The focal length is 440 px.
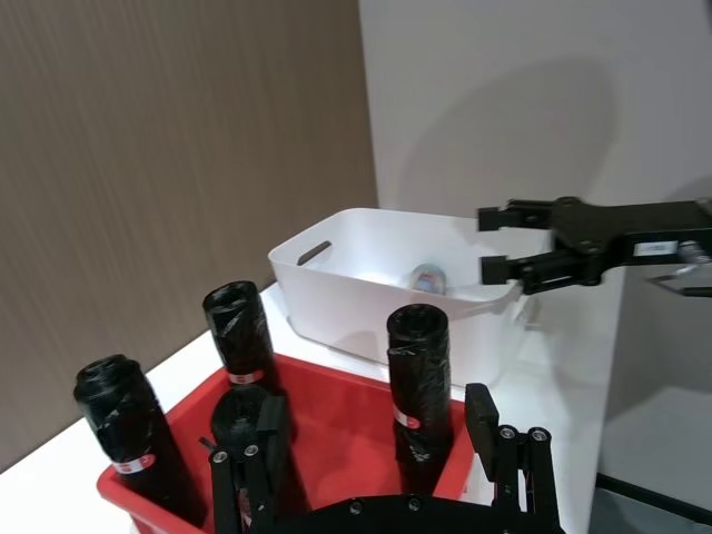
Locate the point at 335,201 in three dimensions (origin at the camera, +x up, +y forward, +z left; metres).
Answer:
(0.115, 0.849, 0.043)

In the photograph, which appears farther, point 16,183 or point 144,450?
point 16,183

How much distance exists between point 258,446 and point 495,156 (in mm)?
754

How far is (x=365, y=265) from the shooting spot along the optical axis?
0.688 m

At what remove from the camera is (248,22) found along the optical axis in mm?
608

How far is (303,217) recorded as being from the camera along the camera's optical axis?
772mm

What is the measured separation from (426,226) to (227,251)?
288 mm

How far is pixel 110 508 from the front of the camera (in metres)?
0.378

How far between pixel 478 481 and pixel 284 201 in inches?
20.08

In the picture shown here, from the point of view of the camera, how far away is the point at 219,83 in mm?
583

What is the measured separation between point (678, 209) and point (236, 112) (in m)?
0.532

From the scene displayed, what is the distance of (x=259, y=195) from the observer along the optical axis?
0.674m

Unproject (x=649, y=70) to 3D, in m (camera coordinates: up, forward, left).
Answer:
(0.281, 0.638, -0.429)

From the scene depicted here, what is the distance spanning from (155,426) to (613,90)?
753 mm

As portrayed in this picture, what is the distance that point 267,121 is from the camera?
2.186 feet

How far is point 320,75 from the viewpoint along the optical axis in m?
0.760

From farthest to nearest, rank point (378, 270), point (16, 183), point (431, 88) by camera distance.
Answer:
point (431, 88) → point (378, 270) → point (16, 183)

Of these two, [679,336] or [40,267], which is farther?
[679,336]

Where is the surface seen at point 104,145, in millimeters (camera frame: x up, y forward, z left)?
(125, 468, 273)

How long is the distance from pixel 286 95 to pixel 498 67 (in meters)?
0.362

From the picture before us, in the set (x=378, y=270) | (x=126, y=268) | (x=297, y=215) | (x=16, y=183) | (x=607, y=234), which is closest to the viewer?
(x=607, y=234)

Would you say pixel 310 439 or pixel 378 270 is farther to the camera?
pixel 378 270

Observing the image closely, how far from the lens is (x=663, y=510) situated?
0.896 m
